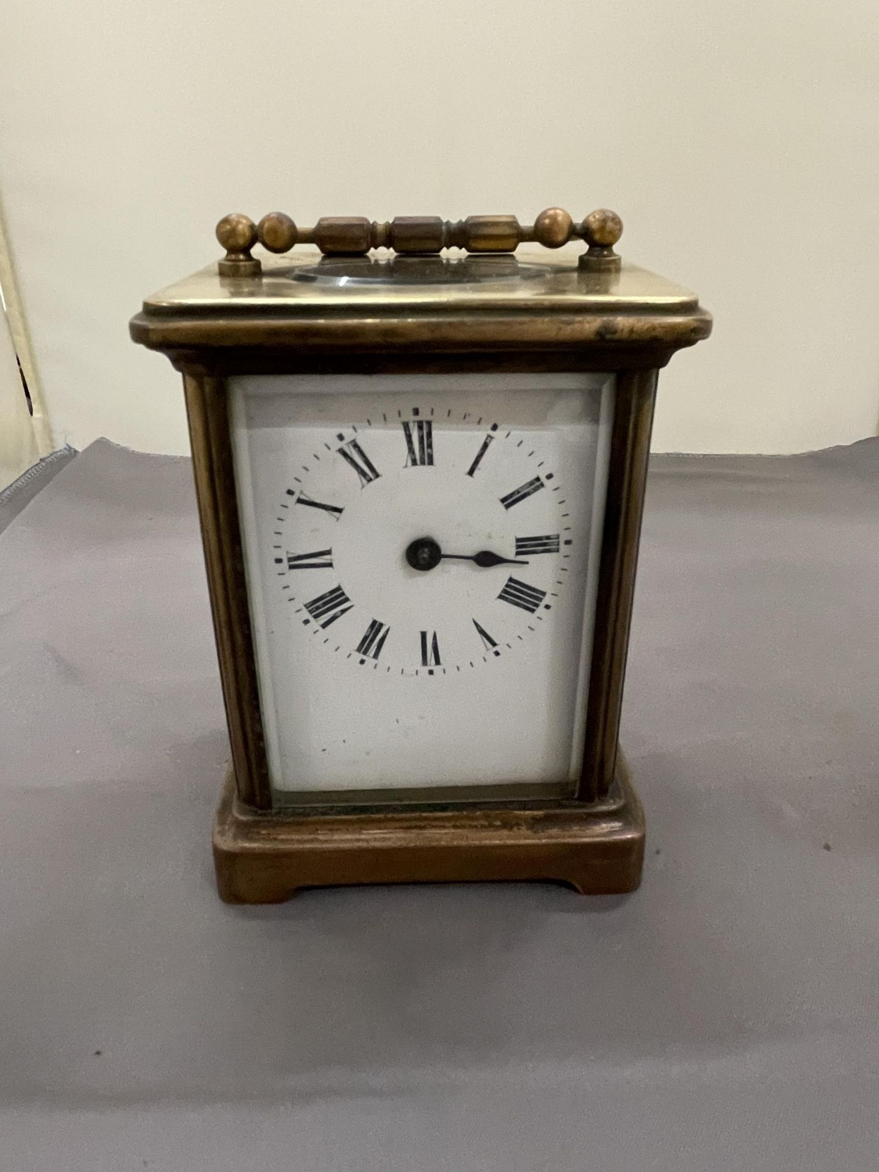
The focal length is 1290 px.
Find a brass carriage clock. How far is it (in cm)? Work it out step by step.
Location: (422, 541)
Edge pixels: (417, 217), (426, 878)
Apparent span = √((426 − 417)² + (878 − 217)²) = 661 px
Actual span ≈ 10.8 cm
Depth = focal length × actual span ÷ apparent span = 1290 × 10.8 ÷ 661 = 21.1 cm
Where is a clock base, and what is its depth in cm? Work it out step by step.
Location: (431, 845)
Edge pixels: (213, 852), (643, 838)
Apparent span = √((643 − 213)² + (852 − 838)²) = 430 px
Actual span ≈ 7.6 cm
Depth = focal length × actual span ÷ apparent span = 1290 × 7.6 ÷ 430 = 22.8 cm
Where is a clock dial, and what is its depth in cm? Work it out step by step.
Location: (422, 574)
Edge pixels: (422, 378), (422, 789)
Apparent span = 789 − 378 = 411 px
Actual span ≈ 6.7 cm
Depth = focal length × actual span ÷ apparent span = 1290 × 6.7 ÷ 411 = 21.0 cm
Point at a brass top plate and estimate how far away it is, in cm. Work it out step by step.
Location: (420, 286)
Edge pixels: (143, 305), (687, 291)
Apparent span = √((687 − 143)² + (305 − 291)²) = 544 px
Actual span ≈ 8.3 cm
Depth = focal length × actual span ÷ apparent span = 1290 × 8.3 ÷ 544 = 19.7 cm
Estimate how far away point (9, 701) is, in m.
0.291
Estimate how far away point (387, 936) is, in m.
0.223
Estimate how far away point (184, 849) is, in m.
0.243
